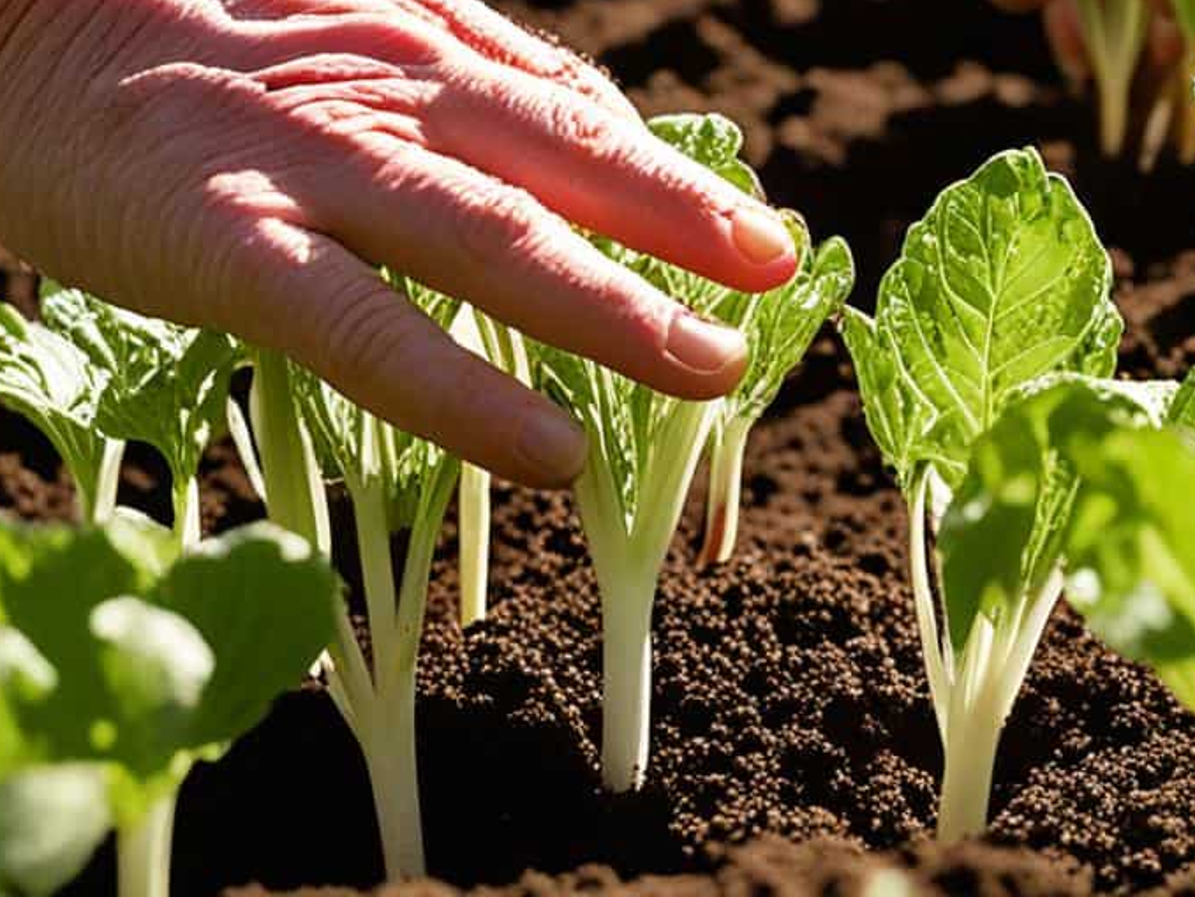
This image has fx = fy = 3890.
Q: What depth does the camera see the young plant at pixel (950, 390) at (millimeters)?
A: The depth is 738 mm.
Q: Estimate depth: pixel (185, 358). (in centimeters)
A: Depth: 75.2 cm.
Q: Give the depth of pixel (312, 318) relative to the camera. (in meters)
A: Close to 0.700 m.
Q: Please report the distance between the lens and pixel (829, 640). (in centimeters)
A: I'd estimate 79.1 cm.
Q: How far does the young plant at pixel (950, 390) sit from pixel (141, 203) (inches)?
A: About 6.1 in apart.
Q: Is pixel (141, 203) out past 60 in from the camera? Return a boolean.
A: False
